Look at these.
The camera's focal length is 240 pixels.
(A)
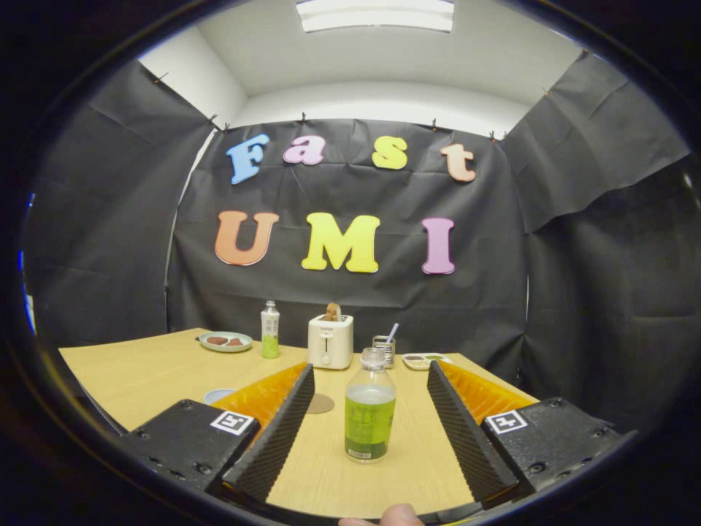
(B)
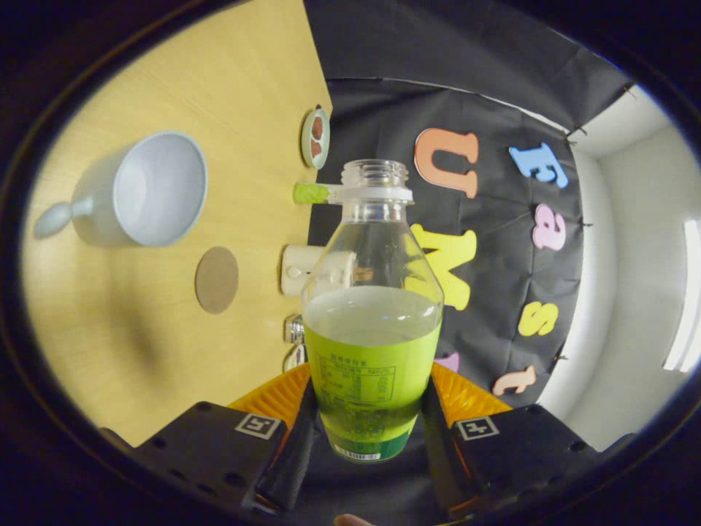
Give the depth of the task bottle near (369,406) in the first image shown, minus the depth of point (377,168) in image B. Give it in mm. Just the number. 91
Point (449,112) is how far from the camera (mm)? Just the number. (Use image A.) 1112
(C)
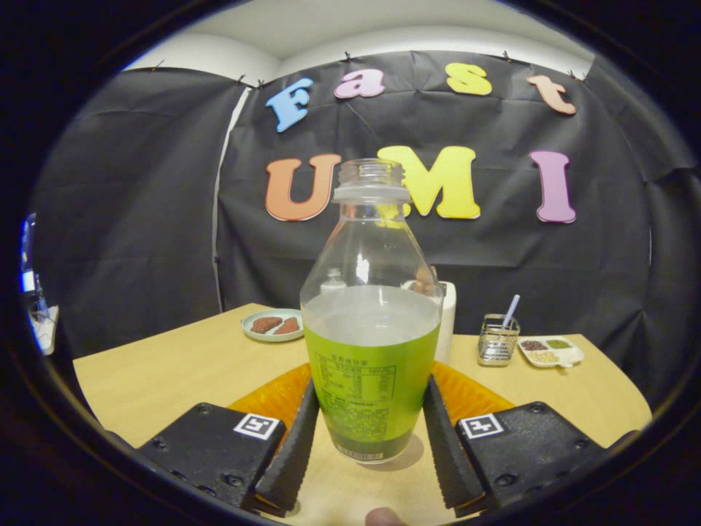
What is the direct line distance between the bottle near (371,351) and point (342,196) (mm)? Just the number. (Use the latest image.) 79
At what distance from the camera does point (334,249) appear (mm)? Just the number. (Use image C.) 107
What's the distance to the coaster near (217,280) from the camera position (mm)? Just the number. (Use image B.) 315
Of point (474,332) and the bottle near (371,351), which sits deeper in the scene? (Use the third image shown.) point (474,332)
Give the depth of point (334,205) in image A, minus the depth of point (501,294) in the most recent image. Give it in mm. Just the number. 450
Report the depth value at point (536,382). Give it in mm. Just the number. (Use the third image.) 256
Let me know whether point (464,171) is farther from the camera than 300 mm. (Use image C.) yes
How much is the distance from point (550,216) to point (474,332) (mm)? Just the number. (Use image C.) 466
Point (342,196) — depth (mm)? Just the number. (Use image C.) 106
